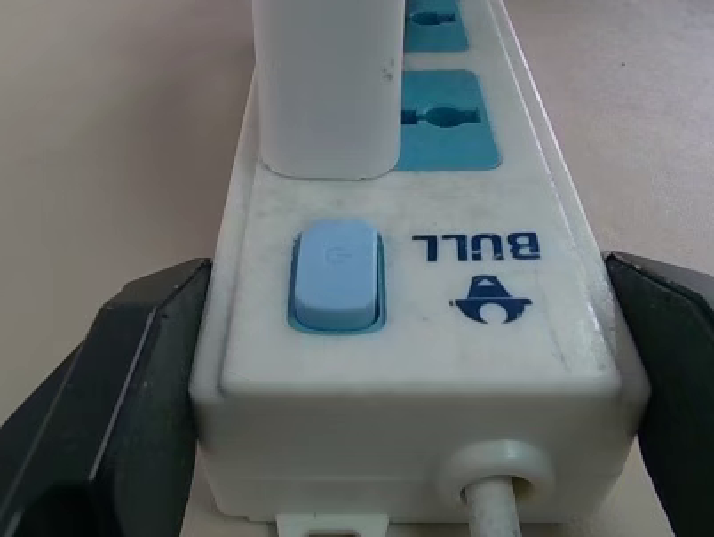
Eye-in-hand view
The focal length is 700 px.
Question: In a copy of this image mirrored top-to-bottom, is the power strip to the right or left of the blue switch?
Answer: right

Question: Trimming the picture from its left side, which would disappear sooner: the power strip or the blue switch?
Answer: the blue switch

